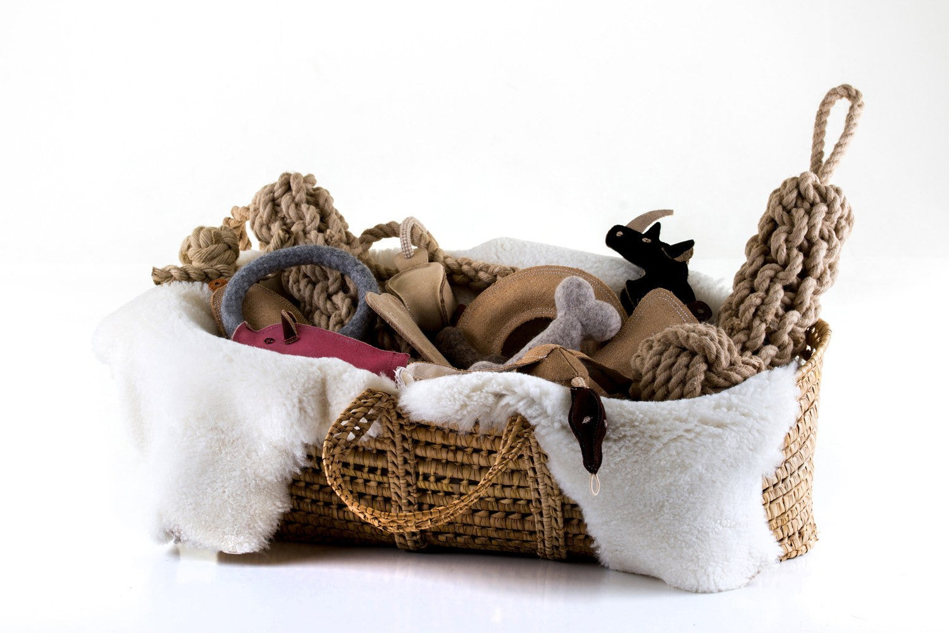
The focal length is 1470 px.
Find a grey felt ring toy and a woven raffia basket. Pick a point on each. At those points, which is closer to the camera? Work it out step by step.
Grey felt ring toy: pixel (301, 259), depth ≈ 180.6 cm
Woven raffia basket: pixel (493, 484), depth ≈ 153.5 cm
Comparison: 153.5 < 180.6
Answer: woven raffia basket
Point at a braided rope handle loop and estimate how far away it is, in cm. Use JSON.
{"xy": [404, 520], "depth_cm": 148.2}
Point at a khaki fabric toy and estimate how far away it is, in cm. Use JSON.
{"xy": [522, 307], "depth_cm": 184.1}
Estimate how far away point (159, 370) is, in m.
1.642
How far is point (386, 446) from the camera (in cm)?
154.5
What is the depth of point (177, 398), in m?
1.610
